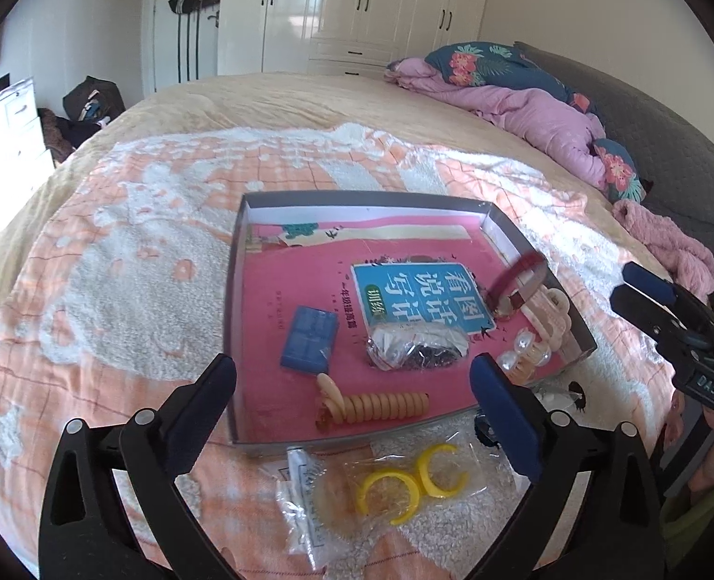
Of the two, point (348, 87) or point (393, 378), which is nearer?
point (393, 378)

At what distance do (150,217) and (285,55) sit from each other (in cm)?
244.5

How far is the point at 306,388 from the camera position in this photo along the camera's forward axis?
7.13 inches

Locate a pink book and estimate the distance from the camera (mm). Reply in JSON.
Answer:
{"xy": [277, 285], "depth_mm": 232}

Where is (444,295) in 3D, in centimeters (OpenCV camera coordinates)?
(8.0, 0.5, 25.6)

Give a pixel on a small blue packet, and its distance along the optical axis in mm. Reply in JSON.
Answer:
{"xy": [308, 339], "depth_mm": 179}

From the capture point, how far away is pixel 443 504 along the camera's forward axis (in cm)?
13.9

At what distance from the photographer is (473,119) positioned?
98.1 centimetres

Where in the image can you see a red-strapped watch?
(516, 282)

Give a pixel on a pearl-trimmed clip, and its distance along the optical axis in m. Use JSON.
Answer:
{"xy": [525, 353], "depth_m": 0.189}

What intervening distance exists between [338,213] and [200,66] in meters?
3.206

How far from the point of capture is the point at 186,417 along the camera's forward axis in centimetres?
6.8

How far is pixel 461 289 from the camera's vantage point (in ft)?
0.874

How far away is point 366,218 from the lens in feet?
1.022

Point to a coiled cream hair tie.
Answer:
[375, 404]

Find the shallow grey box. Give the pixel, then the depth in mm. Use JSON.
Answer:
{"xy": [237, 280], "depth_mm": 208}

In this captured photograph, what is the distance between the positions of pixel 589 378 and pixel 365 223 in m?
0.298

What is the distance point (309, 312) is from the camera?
0.629 feet

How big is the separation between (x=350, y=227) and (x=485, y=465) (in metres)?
0.255

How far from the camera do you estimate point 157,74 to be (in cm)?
183.1

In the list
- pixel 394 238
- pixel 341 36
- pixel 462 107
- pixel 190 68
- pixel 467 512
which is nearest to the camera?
pixel 467 512

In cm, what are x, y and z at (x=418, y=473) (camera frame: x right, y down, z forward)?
(3.6, 10.8, 14.2)

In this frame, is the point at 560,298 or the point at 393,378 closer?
the point at 393,378
